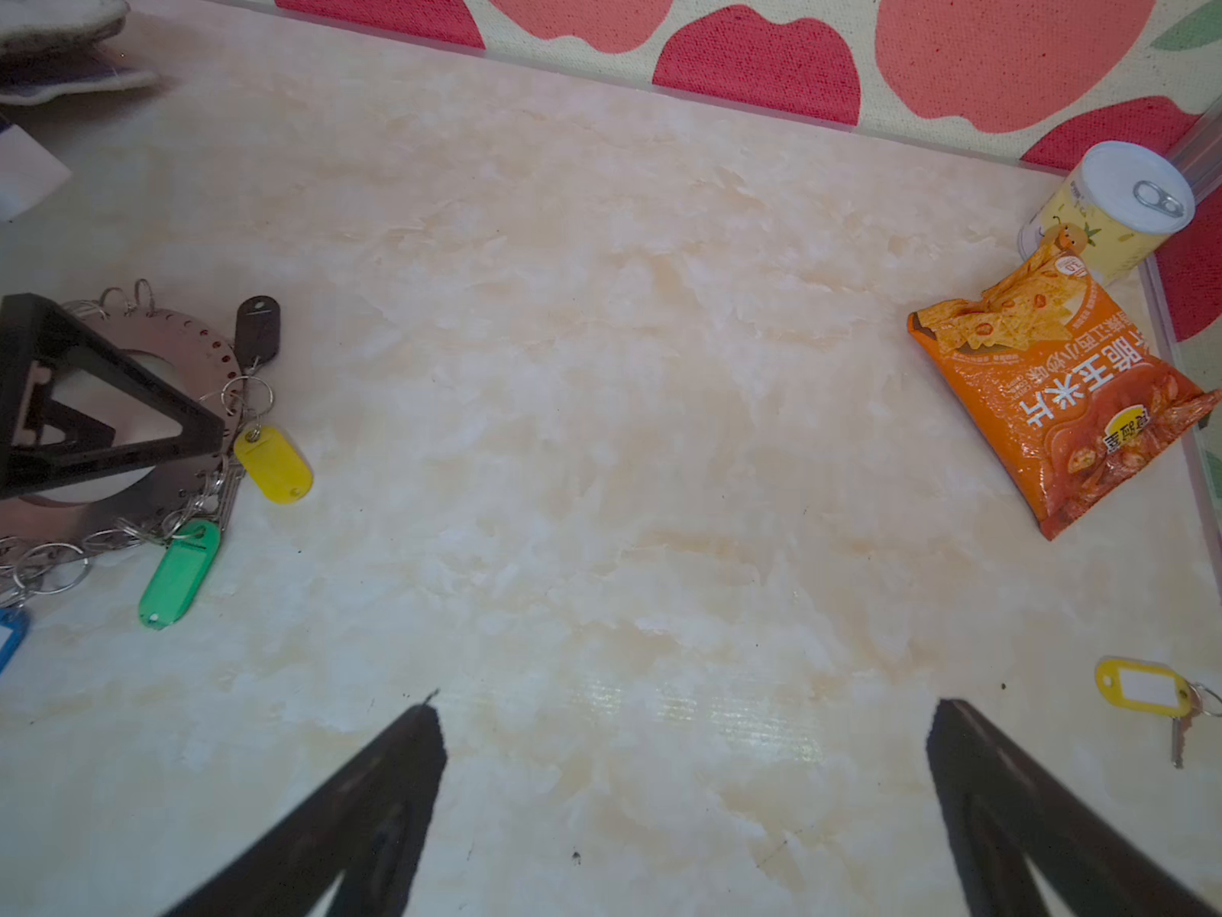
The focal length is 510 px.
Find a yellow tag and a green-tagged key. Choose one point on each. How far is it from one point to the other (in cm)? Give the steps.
Yellow tag: pixel (1139, 685), depth ≈ 27.5 cm
Green-tagged key: pixel (192, 552), depth ≈ 25.5 cm
Difference across the image ≈ 49.4 cm
Depth difference = 27.5 - 25.5 = 2.0 cm
Distance = √(difference across the image² + depth difference²) = √(49.4² + 2.0²) = 49.4 cm
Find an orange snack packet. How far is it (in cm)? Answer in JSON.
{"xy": [1078, 406], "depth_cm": 29.8}
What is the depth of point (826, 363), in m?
0.338
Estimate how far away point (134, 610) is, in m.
0.248
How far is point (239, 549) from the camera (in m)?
0.262
